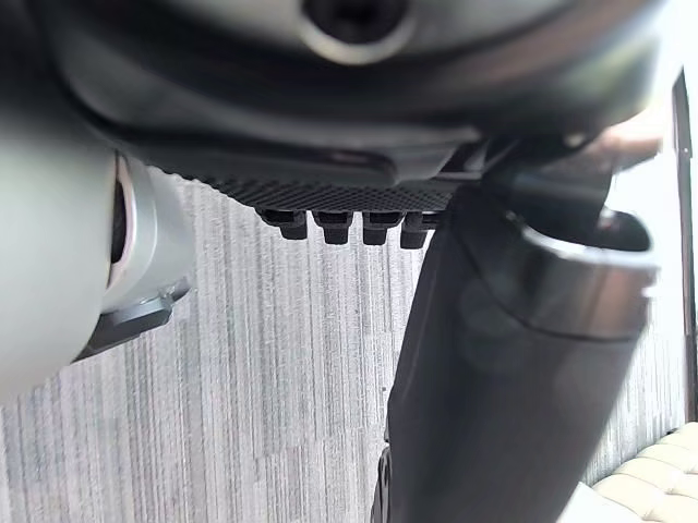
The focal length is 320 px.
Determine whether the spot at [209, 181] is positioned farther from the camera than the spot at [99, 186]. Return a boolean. False
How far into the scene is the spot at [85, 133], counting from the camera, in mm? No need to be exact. 84 millimeters.
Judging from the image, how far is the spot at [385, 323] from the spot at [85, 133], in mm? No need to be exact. 634 millimeters.
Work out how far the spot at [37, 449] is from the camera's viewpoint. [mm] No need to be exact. 420 millimeters.
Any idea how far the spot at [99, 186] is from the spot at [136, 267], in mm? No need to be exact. 63 millimeters.
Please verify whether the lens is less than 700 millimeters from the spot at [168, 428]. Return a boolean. True
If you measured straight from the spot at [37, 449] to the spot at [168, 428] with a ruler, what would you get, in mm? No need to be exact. 154 millimeters.
